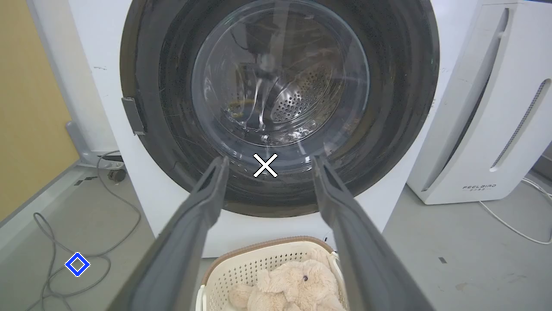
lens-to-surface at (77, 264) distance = 59.2 cm
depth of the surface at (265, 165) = 44.5 cm
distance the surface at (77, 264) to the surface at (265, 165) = 65.7 cm
